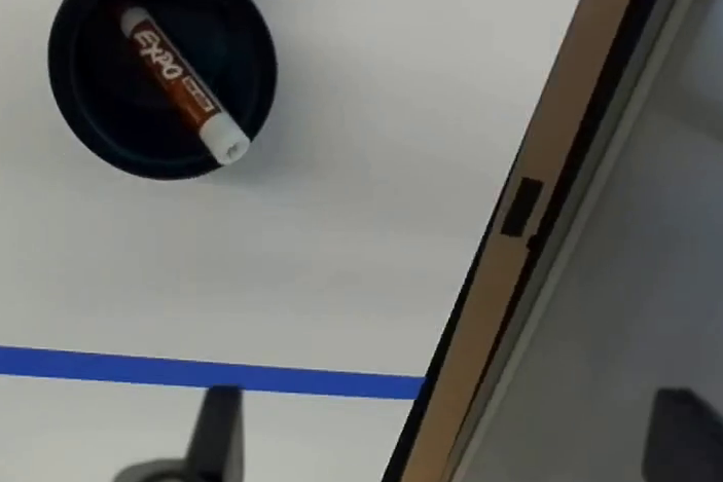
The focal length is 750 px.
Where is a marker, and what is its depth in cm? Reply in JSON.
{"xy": [210, 121], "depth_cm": 35.1}
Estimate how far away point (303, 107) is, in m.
0.458
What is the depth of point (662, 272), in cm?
120.5
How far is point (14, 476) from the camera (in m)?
0.569
